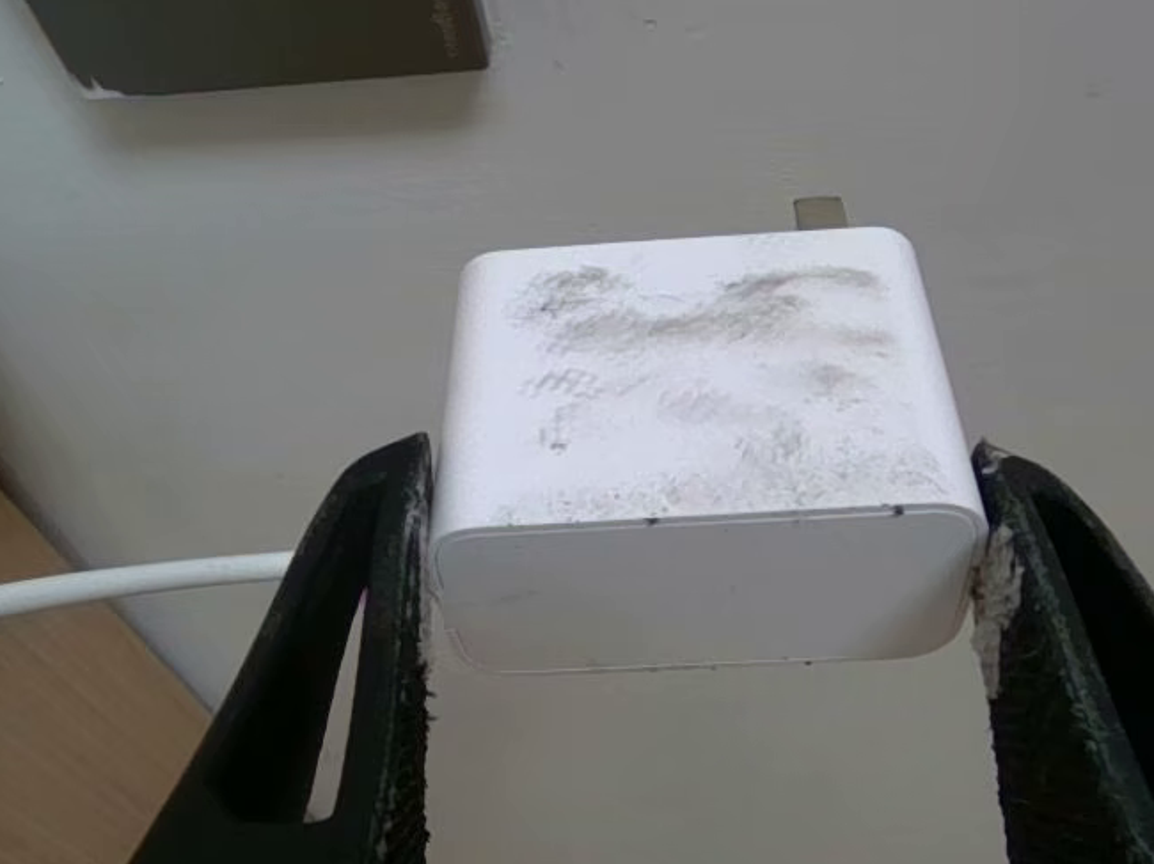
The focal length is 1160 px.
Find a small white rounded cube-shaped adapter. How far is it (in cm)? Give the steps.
Pixel: (707, 494)
Edges: (442, 461), (963, 439)
Size in pixels = sqrt((963 - 442)**2 + (461 - 439)**2) = 521 px
Actual size ~ 5.5 cm
Depth = focal length * actual size / size in pixels = 1160 * 5.5 / 521 = 12.2 cm
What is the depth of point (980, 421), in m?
0.284
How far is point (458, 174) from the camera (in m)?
0.230
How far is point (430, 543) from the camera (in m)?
0.121
